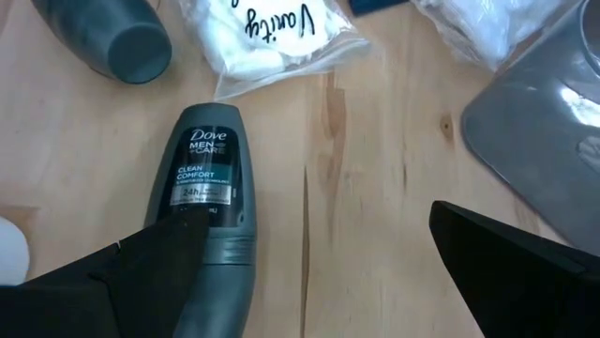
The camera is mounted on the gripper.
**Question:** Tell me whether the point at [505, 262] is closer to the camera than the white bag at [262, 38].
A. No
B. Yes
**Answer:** B

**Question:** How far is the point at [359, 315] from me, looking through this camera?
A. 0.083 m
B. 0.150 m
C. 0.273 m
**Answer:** B

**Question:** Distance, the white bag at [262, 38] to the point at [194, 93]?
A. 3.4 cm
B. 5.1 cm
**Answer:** B

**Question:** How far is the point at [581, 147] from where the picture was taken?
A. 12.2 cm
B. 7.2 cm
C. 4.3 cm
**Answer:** A

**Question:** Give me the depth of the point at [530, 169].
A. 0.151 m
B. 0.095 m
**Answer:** A

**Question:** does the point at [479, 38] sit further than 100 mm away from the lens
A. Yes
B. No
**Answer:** A

